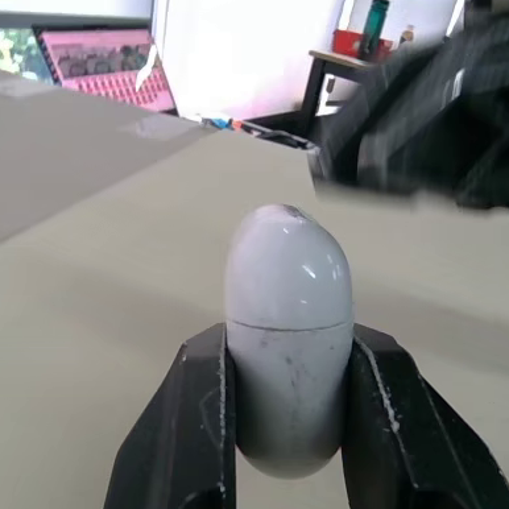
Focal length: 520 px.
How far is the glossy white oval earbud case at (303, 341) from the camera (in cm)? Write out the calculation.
Physical span ≈ 1.9 cm
Endpoints: (227, 341), (351, 341)
Span in the image = 351 − 227 = 124 px
Depth = focal length × physical span ÷ span in the image = 520 × 1.9 ÷ 124 = 8.0 cm
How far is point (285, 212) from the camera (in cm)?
8.4
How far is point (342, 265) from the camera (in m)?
0.082
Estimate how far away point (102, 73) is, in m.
0.990
